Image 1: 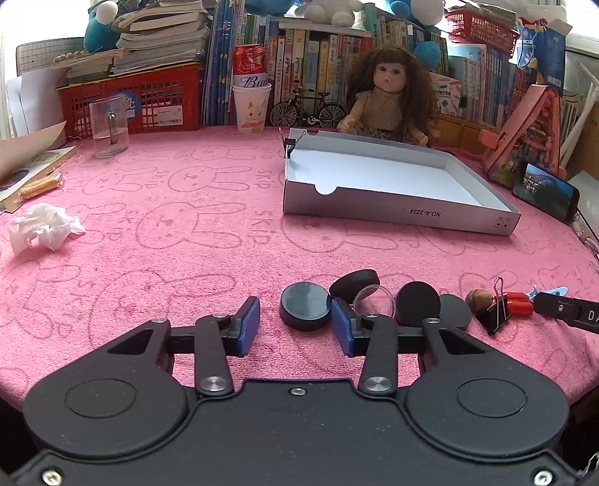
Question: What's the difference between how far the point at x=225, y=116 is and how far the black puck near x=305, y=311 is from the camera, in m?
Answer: 0.396

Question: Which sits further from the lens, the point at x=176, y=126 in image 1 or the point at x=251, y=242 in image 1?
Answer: point at x=176, y=126 in image 1

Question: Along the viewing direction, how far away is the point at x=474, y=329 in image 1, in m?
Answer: 0.173

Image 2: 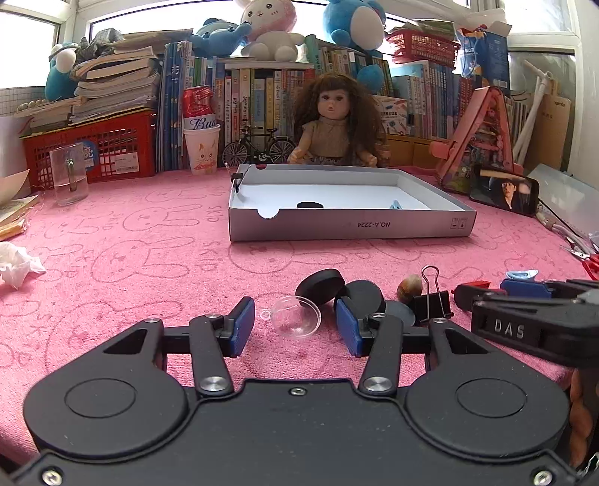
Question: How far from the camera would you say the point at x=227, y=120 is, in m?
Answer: 0.591

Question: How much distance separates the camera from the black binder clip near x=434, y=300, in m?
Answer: 0.180

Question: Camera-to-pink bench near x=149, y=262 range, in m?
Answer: 0.233

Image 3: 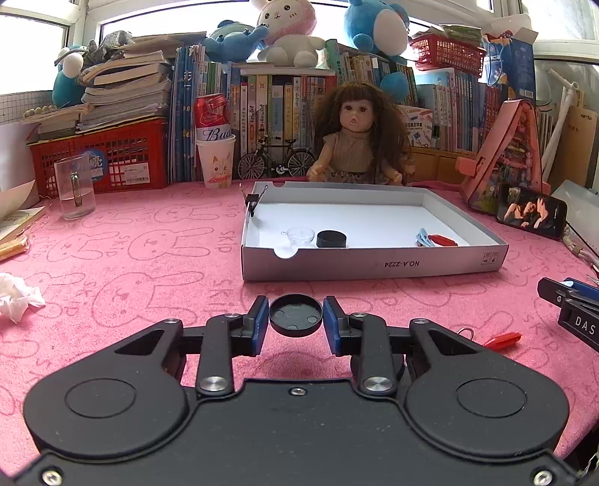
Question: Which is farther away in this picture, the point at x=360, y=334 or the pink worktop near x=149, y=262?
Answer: pink worktop near x=149, y=262

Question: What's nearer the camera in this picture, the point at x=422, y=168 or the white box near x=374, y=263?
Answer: white box near x=374, y=263

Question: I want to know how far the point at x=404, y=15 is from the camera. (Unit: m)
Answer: 0.582

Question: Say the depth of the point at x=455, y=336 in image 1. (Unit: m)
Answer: 0.080

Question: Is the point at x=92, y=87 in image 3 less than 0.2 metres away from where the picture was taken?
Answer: no

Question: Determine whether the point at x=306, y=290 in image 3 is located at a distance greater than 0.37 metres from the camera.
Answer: no

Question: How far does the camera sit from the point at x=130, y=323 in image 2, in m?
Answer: 0.160

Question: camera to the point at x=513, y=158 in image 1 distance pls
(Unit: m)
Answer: 0.434

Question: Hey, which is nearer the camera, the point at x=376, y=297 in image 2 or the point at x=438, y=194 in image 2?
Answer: point at x=376, y=297 in image 2

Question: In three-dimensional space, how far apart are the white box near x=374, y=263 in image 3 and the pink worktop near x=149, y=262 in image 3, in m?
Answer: 0.230

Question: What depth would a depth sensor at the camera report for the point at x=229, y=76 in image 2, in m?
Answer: 0.550

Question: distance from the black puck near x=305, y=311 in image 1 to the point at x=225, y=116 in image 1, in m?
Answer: 0.529

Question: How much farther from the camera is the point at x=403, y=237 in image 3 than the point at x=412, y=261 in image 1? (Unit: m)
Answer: 0.116

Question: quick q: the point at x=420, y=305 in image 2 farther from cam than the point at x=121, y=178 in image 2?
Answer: no

